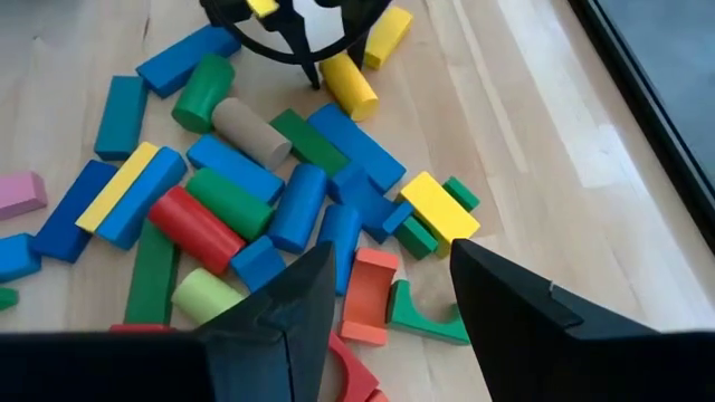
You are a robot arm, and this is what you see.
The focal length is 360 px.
### With the origin at the long blue block at pixel [331, 122] and x increasing to the right in the image, is the yellow bar at pixel [127, 173]'s x coordinate negative or positive?
Negative.

### Nudging the yellow bar at pixel [127, 173] sideways with fingers on its left side in the camera's view: away from the gripper or toward the gripper?
Toward the gripper.

